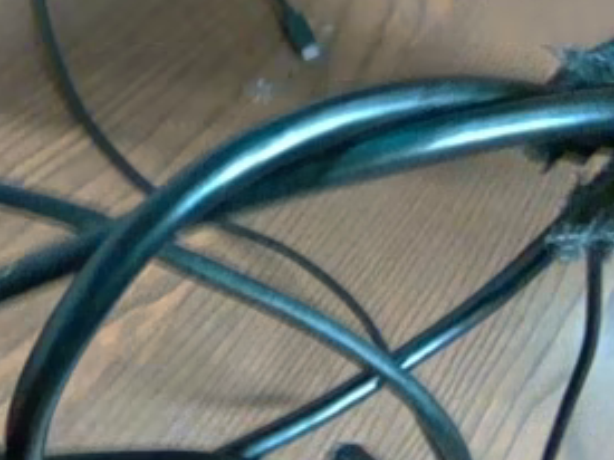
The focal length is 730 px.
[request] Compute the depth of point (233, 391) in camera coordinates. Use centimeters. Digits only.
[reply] 30.6
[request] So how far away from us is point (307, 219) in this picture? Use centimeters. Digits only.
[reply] 36.4
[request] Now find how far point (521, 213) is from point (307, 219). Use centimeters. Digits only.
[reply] 14.5
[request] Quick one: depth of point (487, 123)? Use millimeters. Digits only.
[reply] 80
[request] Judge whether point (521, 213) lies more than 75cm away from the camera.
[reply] No
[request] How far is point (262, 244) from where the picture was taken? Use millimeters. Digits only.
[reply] 344
